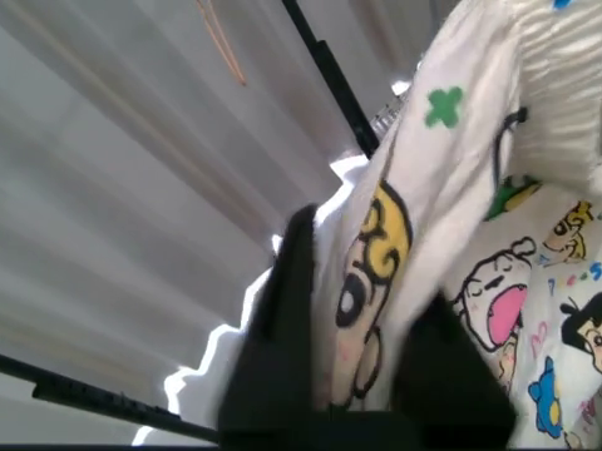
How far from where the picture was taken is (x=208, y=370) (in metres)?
1.32

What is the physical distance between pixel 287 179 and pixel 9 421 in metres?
1.04

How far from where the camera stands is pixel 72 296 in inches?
41.54

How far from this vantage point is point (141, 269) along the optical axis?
1.16 m

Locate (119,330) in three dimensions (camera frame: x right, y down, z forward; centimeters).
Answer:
(-53.0, 30.7, 119.5)

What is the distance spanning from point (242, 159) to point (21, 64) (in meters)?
0.58

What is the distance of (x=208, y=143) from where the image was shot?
1.12 m

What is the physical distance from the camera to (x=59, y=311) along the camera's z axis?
1.05 metres

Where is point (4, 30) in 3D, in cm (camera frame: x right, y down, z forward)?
(-53.8, -35.5, 74.3)

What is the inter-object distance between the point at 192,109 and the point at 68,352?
29.09 inches

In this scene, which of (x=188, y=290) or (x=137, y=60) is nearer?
(x=137, y=60)

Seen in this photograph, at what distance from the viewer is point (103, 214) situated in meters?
1.02

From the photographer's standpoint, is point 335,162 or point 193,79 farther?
point 335,162

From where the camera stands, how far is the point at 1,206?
85.6 centimetres

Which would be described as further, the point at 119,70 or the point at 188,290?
the point at 188,290

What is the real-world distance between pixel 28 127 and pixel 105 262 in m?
0.39

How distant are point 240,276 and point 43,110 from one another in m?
0.79

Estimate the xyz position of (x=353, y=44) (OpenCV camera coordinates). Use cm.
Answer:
(17.3, -60.3, 136.0)

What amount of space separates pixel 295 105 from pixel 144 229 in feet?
1.90

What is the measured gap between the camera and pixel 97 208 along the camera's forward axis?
1006 mm

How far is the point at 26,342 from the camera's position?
1022 mm
